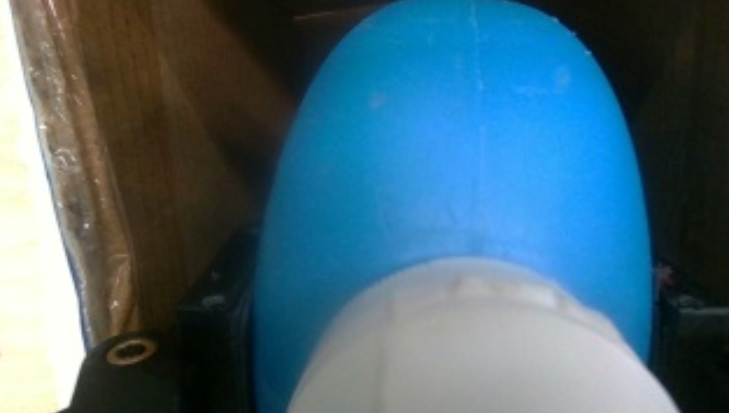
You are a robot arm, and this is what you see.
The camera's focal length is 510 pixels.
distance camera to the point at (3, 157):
10in.
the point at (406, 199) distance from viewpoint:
3in.
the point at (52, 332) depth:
11in.
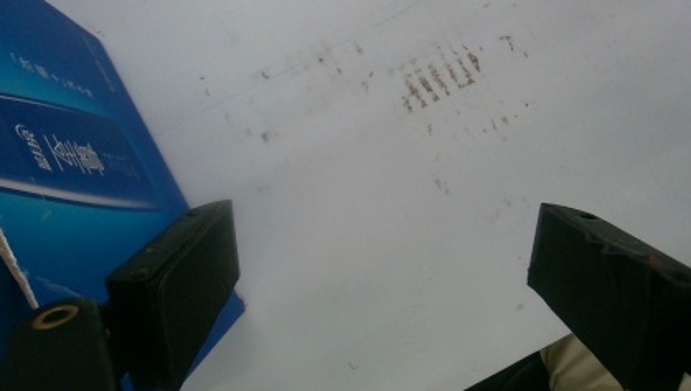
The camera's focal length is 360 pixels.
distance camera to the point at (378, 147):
11in.
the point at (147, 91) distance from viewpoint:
11in.
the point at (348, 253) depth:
11in.
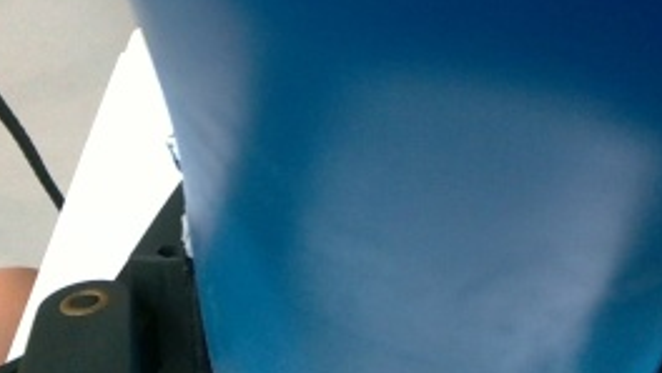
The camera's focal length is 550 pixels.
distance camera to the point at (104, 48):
34in.
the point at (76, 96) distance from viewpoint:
31in.
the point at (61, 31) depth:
36in.
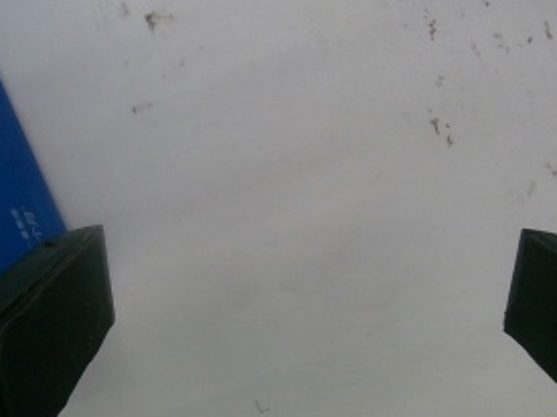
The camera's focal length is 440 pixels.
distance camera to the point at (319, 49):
8in.
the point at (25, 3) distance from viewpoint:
8in.
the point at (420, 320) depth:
9in.
